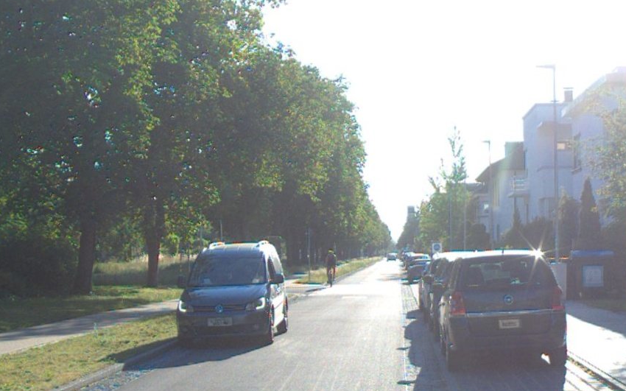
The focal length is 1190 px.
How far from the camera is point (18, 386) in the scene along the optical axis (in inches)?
596

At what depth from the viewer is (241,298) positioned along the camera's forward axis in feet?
72.5

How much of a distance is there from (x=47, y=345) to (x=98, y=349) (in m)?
0.87

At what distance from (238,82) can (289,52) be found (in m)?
3.90

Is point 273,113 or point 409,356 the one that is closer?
point 409,356

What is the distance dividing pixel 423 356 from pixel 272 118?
97.1 ft

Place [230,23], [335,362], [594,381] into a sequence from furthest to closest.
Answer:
1. [230,23]
2. [335,362]
3. [594,381]

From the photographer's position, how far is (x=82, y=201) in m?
37.1

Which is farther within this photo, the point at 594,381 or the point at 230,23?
the point at 230,23

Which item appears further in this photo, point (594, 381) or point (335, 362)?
point (335, 362)

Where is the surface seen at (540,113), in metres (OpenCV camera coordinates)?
(13.14, -4.55, 68.26)

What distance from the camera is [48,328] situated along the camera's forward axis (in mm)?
25378

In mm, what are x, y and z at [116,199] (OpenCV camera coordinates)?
(-6567, 127, 40656)

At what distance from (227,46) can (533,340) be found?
30.4m

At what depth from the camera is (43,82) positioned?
30744 millimetres

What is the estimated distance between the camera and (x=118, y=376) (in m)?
17.3

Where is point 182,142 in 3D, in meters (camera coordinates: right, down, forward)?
(-5.21, -1.99, 48.40)

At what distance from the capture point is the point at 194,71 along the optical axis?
3726 centimetres

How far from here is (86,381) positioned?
52.6 feet

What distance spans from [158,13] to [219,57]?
16026mm

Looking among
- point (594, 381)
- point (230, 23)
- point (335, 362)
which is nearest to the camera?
point (594, 381)

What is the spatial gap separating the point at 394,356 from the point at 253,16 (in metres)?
27.2

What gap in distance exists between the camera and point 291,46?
47901 mm
